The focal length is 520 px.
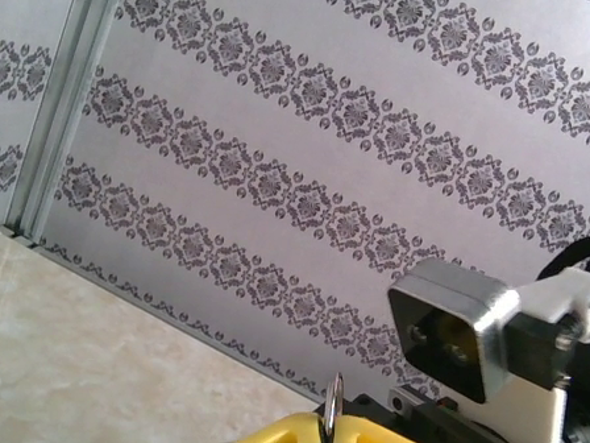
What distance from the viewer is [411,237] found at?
68.1 centimetres

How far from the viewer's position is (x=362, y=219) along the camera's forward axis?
688 millimetres

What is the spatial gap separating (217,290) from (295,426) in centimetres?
68.1

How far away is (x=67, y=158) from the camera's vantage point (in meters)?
0.750

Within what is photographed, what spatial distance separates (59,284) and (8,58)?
267mm

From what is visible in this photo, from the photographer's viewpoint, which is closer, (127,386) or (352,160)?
(127,386)

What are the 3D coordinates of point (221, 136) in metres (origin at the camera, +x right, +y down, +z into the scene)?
(-0.096, -0.111, 0.700)

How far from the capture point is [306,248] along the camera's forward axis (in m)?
0.712

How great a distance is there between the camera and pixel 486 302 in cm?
16.5

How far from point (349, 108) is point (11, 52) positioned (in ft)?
1.301

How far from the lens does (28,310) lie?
578 mm

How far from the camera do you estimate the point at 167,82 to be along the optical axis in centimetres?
69.8

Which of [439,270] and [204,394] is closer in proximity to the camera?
[439,270]

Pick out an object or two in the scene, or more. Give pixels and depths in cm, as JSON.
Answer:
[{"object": "patterned wall", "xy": [437, 92], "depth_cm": 63.4}]

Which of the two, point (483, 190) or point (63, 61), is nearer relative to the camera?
point (483, 190)

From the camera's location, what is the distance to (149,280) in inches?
30.30

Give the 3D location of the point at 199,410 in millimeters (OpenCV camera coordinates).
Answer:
(-103, 205, 554)

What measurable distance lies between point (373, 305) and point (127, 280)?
36.4 centimetres
